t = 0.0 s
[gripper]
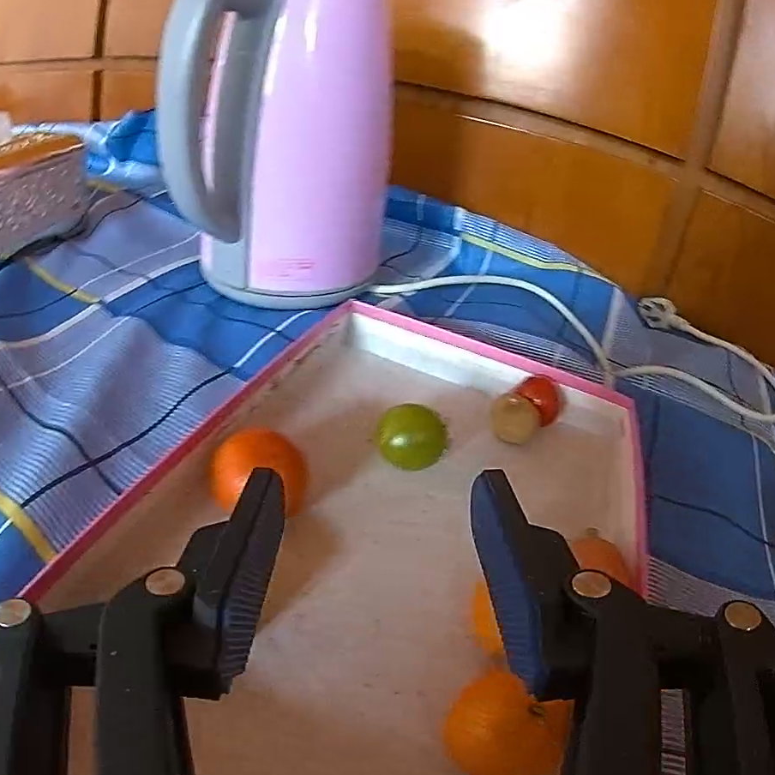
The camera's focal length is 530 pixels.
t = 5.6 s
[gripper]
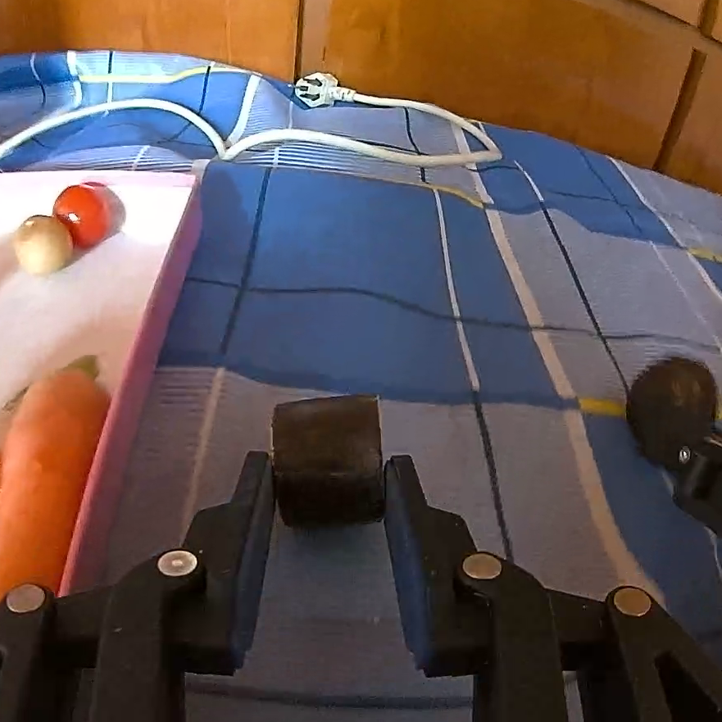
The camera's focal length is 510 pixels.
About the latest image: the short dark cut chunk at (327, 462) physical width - 2.6 centimeters.
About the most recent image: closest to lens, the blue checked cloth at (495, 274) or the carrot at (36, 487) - The carrot.
